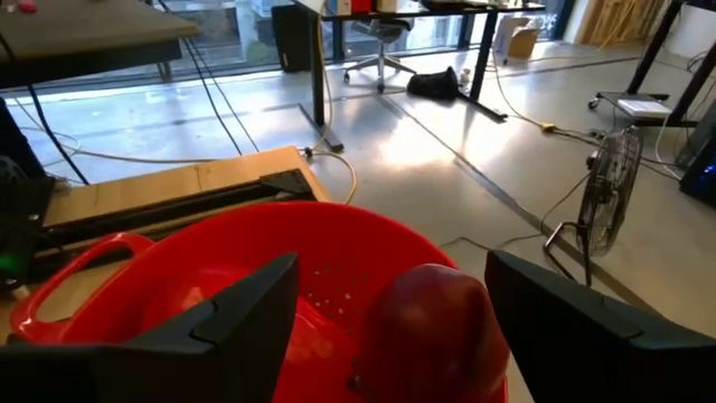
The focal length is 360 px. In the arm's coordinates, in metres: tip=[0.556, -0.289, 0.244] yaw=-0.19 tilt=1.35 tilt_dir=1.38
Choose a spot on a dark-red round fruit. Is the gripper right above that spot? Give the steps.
Dark-red round fruit: pixel (431, 325)
Going straight down, the gripper lands at: (397, 286)
Gap right in the picture ~ 0.008 m
Gap up in the picture ~ -0.014 m
Picture right, in the arm's axes = (cos(yaw), sin(yaw)) = (cos(-0.19), sin(-0.19)) = (0.982, -0.189)
Picture up, in the arm's axes = (-sin(yaw), cos(yaw)) = (0.189, 0.982)
Move = gap right * picture right + gap up * picture up = 0.008 * (0.982, -0.189) + (-0.014) * (0.189, 0.982) = (0.005, -0.015) m
Goal = tip + move = (0.556, -0.289) + (0.005, -0.015) = (0.561, -0.304) m
Length of the move = sqrt(0.005**2 + (-0.015)**2) = 0.016 m
Lined up (within 0.02 m)? 0.016 < 0.02, so yes
